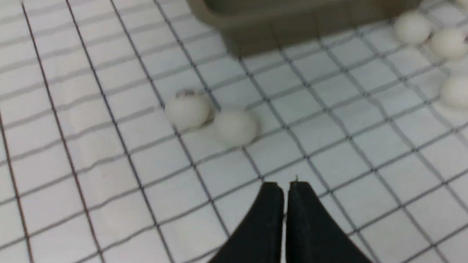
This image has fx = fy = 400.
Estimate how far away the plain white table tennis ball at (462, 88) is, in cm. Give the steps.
Physical size ≈ 3.6 cm
Edge pixels: (462, 75), (462, 108)
Size in the image = 108 − 75 = 33 px
Distance from the camera = focal length × physical size ÷ size in the image = 400 × 3.6 ÷ 33 = 43.6 cm
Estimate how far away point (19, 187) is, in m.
0.358
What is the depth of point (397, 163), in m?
0.391
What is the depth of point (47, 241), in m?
0.329
